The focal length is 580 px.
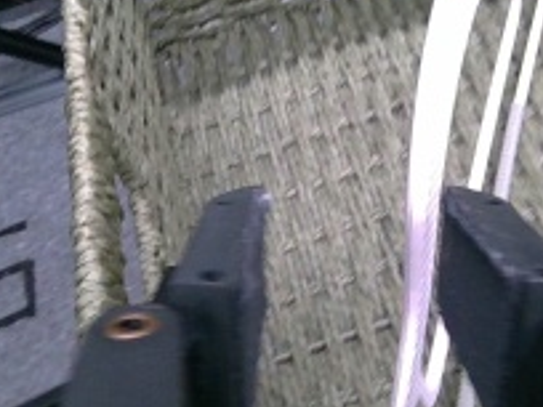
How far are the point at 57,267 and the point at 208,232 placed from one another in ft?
3.29

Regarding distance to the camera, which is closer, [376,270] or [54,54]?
[376,270]

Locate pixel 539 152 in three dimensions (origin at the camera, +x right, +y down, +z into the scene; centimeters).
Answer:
(11.6, -2.2, 24.2)

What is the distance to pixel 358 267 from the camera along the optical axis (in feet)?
0.76

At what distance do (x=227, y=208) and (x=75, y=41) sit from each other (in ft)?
0.28

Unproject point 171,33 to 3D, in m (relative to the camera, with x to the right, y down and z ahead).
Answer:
(-0.052, -0.089, 0.313)

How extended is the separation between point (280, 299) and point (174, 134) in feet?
0.35

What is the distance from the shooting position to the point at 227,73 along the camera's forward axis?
30.5cm

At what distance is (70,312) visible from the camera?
38.32 inches

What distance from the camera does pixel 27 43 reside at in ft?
3.87

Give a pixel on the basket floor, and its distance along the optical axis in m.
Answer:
[312, 131], 0.273 m

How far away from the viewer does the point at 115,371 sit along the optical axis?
6.6cm

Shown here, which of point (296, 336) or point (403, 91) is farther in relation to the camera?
point (403, 91)

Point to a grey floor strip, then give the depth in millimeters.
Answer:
(6,251), 1068 millimeters

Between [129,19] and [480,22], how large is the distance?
0.17 m

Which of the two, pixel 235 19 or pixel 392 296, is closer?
pixel 392 296

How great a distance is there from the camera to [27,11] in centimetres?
136.9

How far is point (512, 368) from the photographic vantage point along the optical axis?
0.256ft

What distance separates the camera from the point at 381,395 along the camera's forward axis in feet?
0.66

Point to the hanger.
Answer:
(437,158)
